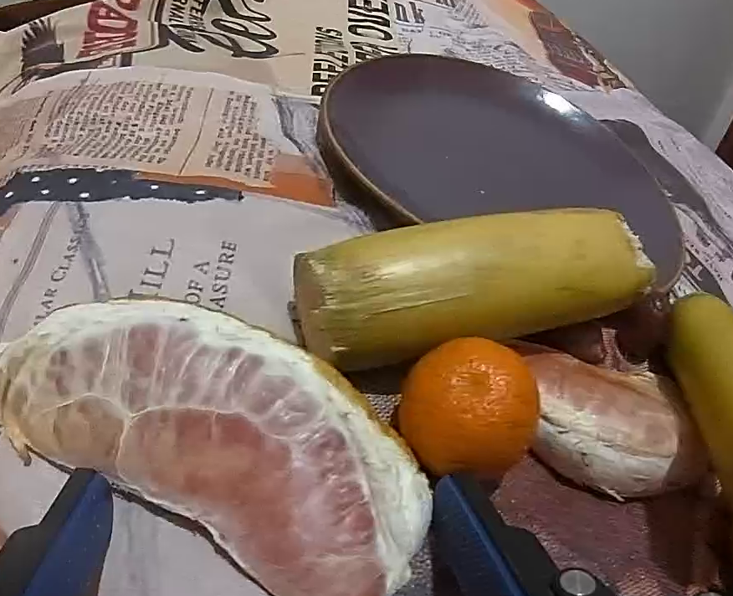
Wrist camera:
Tell me how far into the scene the cloth-covered bed @ (107, 156) sits, measured from the camera.
~7.3 inches
Tell me how far into the scene the mandarin @ (467, 407) sits, measured from the camera.
~4.7 inches
Tell me how far into the scene the peeled pink pomelo segment @ (207, 423) sits, measured from the camera.
~4.1 inches
Tell me how far into the scene the point at (196, 462) sits, measured from the camera.
~4.0 inches
Tell me how far into the scene the point at (501, 241) sits, measured from the camera.
~5.5 inches
Tell me how far into the scene the point at (476, 443) sits, measured from the camera.
~4.6 inches
Does the point at (400, 357) appear deeper in the image than the point at (499, 527)?
yes
From this vantage point, how far off is the point at (305, 23)?
~16.5 inches
